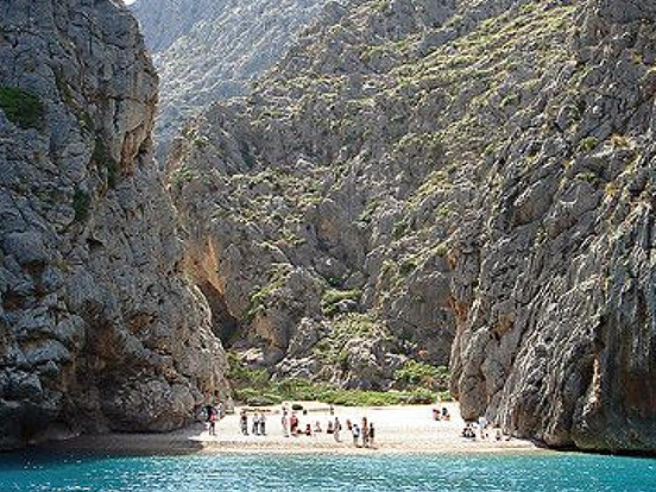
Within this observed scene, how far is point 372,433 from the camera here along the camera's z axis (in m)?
70.9

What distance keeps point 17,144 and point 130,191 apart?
11.9 metres

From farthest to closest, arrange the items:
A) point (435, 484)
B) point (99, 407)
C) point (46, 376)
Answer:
point (99, 407) > point (46, 376) > point (435, 484)

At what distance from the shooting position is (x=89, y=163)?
70.2 metres

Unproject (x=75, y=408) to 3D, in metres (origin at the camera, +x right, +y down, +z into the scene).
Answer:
(-17.73, 11.39, 69.31)

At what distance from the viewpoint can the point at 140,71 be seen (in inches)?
3055

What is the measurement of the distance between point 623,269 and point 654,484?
635 inches

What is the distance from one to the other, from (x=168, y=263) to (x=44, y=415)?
68.2 ft

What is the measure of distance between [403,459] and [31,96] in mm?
35163

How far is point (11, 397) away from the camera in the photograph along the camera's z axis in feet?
194

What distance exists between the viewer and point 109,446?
218ft

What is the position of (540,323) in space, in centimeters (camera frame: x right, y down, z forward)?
(1493, 547, 6896)

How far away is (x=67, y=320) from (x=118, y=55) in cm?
2384

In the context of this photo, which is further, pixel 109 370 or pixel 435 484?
pixel 109 370

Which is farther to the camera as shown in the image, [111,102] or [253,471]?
[111,102]

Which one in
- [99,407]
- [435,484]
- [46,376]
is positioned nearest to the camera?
[435,484]

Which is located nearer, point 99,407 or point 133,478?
point 133,478

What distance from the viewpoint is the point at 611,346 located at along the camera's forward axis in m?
59.4

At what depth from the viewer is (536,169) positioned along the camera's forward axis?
75166mm

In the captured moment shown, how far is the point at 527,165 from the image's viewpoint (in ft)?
252

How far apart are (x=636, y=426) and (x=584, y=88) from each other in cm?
2709

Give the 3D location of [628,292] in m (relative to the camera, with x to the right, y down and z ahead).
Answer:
(18.11, 2.83, 59.06)

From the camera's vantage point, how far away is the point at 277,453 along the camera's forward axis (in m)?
68.0
